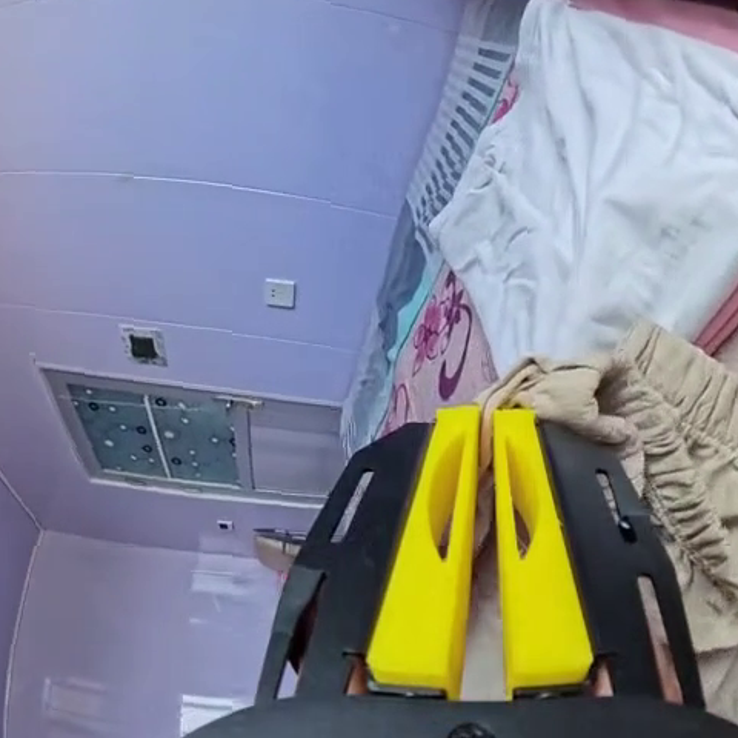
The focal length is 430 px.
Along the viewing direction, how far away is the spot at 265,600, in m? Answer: I'd say 2.746 m.
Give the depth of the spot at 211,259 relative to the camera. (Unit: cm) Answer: It's about 139.1 cm away.
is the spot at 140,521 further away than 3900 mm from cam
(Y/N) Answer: N
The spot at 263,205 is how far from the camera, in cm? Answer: Looks like 126.4 cm.
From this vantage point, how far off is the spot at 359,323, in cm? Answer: 156.1 cm, roughly.
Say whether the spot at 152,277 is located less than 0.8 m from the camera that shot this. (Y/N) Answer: N
